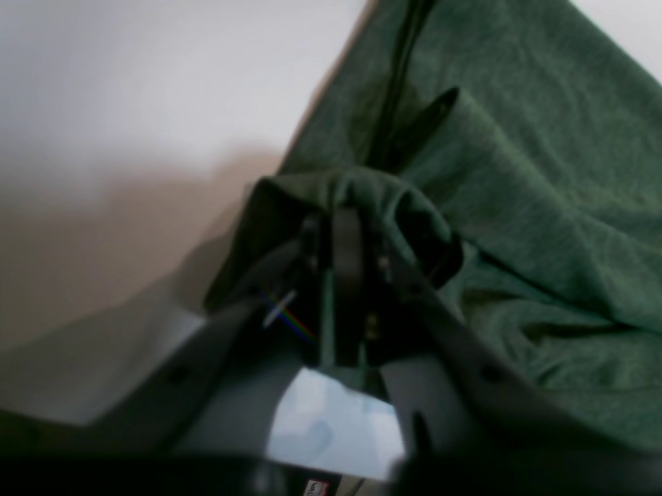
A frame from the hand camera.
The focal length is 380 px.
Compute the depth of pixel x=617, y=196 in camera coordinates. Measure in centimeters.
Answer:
16.6 cm
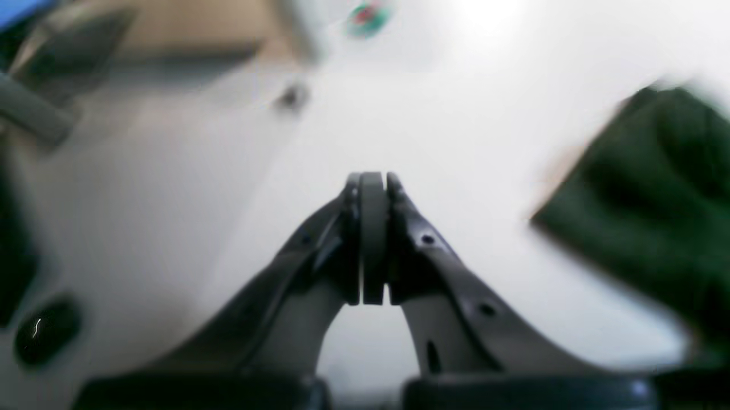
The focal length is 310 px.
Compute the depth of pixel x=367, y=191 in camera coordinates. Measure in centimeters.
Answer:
10.7 cm
